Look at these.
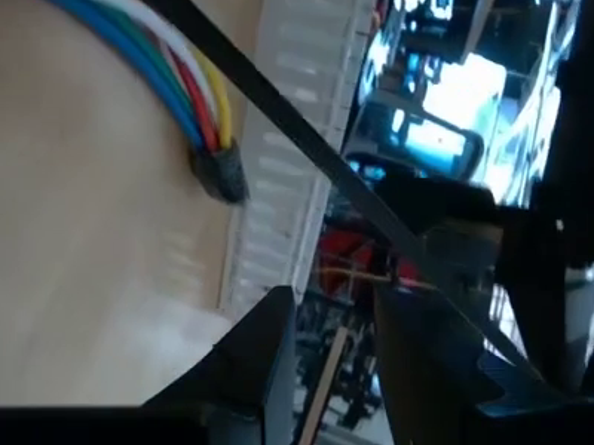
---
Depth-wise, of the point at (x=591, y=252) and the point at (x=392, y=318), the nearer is the point at (x=392, y=318).
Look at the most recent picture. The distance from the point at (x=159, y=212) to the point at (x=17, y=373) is 80 mm.
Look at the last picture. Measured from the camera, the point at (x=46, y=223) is 130 mm away.
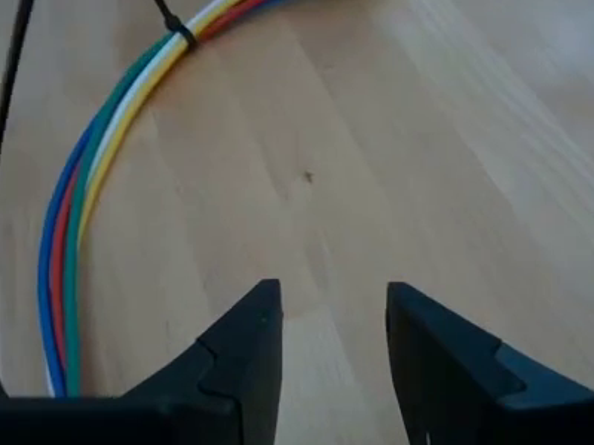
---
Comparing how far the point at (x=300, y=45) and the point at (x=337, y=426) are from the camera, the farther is the point at (x=300, y=45).
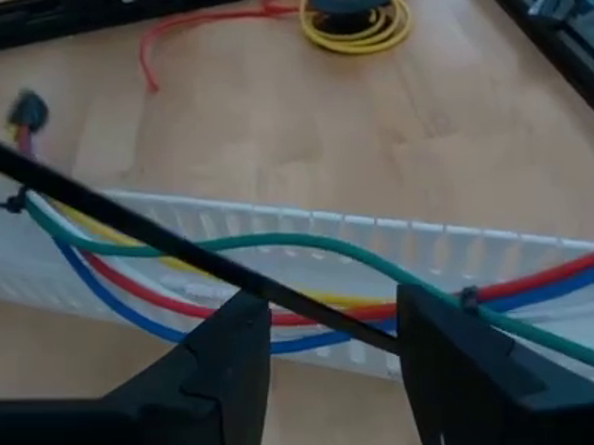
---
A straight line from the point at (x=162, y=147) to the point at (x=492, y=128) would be 230 mm long.
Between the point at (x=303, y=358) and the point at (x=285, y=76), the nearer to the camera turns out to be the point at (x=303, y=358).
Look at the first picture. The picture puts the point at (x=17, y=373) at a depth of 140 mm.
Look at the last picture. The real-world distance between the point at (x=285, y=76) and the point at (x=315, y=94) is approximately 37 mm.
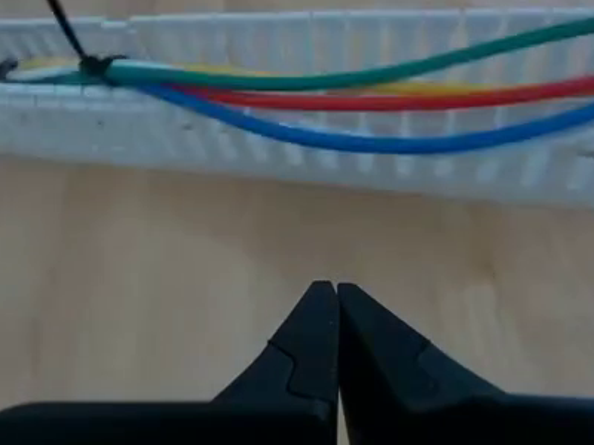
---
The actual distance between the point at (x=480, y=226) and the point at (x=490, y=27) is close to 81 mm.
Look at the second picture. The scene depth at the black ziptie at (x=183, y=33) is 263 mm.
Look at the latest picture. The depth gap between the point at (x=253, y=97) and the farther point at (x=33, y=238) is 33 mm.
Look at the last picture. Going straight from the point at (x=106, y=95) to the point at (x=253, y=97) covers 66 mm.
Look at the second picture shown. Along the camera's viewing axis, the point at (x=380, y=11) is 279 mm out.
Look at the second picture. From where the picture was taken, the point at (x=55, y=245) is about 208 mm away.
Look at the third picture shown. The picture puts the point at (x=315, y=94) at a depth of 374 mm.
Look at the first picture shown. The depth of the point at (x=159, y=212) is 197 mm.
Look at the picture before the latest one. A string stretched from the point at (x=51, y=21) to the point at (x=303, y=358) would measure 447 mm.
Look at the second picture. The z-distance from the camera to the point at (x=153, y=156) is 237 mm.
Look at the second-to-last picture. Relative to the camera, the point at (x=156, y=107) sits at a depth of 388 mm.
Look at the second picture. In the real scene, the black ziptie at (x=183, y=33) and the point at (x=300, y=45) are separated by 65 mm, point to point.
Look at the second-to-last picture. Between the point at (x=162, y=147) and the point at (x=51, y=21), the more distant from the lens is the point at (x=51, y=21).
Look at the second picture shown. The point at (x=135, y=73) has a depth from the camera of 253 mm.
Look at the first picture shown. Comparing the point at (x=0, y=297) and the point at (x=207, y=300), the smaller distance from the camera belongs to the point at (x=0, y=297).
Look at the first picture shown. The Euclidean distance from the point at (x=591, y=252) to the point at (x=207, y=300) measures 212 mm.
